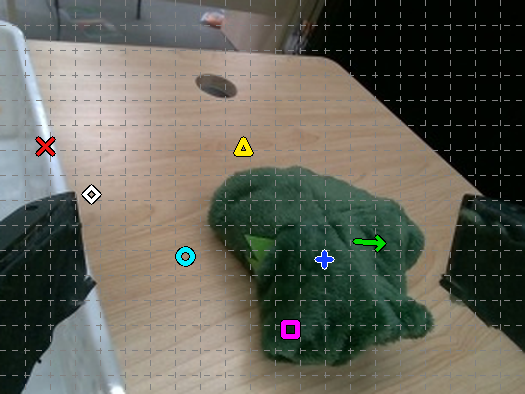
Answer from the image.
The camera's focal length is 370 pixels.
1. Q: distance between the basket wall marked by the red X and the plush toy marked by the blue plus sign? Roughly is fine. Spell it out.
Six inches
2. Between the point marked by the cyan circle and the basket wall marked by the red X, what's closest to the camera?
The basket wall marked by the red X
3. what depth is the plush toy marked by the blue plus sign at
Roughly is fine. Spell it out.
Eight inches
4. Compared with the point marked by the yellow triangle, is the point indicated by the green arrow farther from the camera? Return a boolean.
False
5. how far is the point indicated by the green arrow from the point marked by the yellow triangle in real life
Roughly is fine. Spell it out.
Seven inches
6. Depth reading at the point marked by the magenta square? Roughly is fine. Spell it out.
Eight inches
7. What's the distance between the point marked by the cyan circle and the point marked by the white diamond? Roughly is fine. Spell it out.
Three inches
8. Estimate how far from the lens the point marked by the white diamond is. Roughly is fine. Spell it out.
Ten inches
